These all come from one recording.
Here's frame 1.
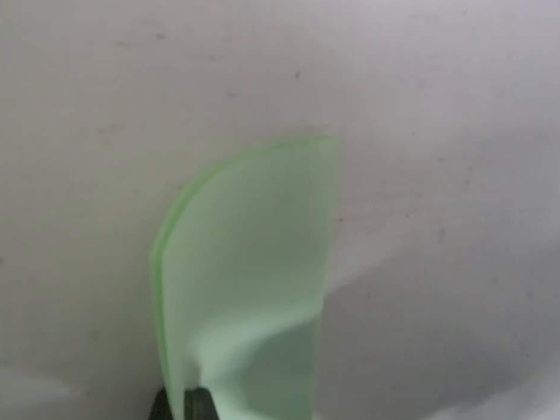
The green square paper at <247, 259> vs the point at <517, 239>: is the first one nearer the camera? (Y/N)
Y.
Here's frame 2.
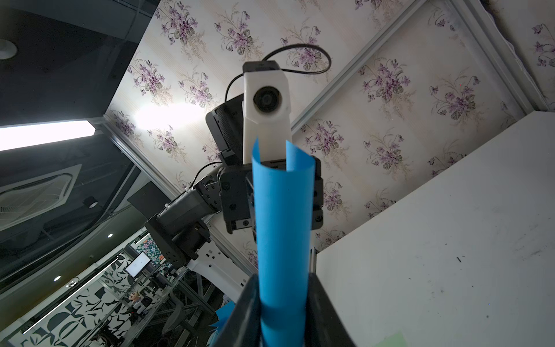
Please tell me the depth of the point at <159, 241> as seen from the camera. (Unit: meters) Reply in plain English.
That's 0.415 m.
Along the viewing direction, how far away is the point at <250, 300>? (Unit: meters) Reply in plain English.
I'd say 0.077 m.
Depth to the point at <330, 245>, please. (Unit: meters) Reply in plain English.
That's 0.762 m.
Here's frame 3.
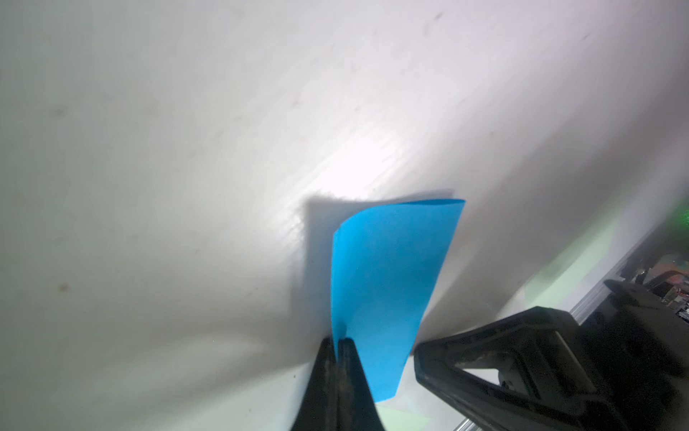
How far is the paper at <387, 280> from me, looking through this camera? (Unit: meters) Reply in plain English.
About 0.093 m.
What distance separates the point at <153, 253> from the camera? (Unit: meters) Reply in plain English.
Around 0.052 m.
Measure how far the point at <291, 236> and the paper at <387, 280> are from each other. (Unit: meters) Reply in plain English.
Around 0.045 m, point to point.
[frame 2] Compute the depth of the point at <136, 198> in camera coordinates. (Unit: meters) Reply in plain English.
Somewhere near 0.848 m.
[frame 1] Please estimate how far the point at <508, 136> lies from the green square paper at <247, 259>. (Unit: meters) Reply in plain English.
Approximately 0.089 m.
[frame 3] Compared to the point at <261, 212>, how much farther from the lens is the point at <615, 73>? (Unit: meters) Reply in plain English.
Something like 0.042 m.
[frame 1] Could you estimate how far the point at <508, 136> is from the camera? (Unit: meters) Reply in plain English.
Roughly 0.134 m from the viewpoint.
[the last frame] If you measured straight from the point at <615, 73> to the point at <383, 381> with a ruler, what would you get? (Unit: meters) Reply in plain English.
Roughly 0.170 m in a straight line.
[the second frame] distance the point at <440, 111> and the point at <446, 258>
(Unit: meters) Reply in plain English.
Roughly 0.394 m.
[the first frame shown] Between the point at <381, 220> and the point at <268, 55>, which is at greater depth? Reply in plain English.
That would be the point at <381, 220>.
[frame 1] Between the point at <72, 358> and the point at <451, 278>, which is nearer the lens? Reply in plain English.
The point at <72, 358> is nearer.
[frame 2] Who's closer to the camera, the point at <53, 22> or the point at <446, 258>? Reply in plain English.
The point at <446, 258>.
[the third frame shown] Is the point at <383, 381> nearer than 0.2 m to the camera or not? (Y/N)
Y.
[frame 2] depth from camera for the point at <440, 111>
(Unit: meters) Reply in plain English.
Its depth is about 0.563 m.
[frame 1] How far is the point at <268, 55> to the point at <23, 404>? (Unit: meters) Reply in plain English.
Looks like 0.080 m.
